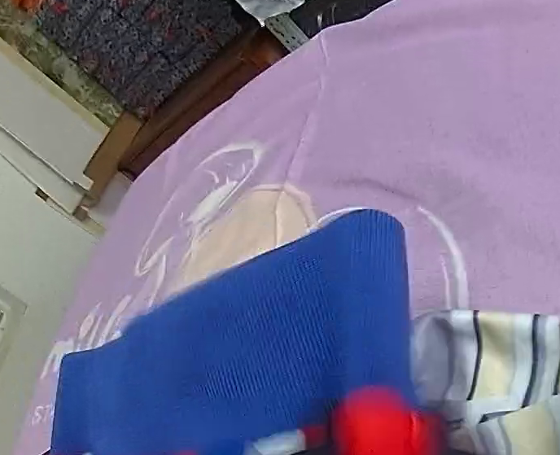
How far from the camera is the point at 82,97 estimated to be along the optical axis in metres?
1.388

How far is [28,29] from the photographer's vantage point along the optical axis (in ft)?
4.255

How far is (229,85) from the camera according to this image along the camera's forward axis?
44.76 inches

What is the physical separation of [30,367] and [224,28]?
958 millimetres

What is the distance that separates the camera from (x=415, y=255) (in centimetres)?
20.4

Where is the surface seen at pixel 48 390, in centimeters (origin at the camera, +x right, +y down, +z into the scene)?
(-25.5, 16.1, 47.9)

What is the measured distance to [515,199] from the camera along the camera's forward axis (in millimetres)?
183

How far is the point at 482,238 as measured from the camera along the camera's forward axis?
18.4cm

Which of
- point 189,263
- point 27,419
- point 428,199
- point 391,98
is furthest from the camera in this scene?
point 27,419

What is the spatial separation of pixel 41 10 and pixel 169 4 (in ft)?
1.426

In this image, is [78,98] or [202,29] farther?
[78,98]

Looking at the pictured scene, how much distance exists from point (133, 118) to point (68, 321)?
3.416 ft

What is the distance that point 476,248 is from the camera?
0.182 metres

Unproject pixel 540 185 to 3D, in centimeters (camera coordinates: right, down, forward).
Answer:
(10.0, -1.9, 17.7)

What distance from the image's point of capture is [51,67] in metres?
1.334

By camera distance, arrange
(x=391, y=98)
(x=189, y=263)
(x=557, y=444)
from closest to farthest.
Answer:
(x=557, y=444)
(x=391, y=98)
(x=189, y=263)

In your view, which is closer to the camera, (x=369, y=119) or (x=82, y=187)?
(x=369, y=119)

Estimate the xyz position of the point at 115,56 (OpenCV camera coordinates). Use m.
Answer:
(-0.480, -0.488, 1.328)

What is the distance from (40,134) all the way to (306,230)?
1.229 meters

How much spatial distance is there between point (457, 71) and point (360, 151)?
0.244 feet

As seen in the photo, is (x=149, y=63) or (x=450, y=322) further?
(x=149, y=63)

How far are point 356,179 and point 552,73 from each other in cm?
11.8

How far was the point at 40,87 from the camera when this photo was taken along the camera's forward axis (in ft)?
4.252
